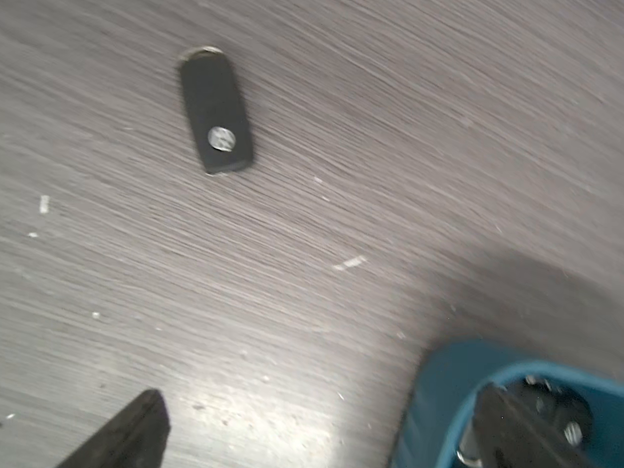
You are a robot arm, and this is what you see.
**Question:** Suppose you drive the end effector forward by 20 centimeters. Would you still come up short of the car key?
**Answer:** no

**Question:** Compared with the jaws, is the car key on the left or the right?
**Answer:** left

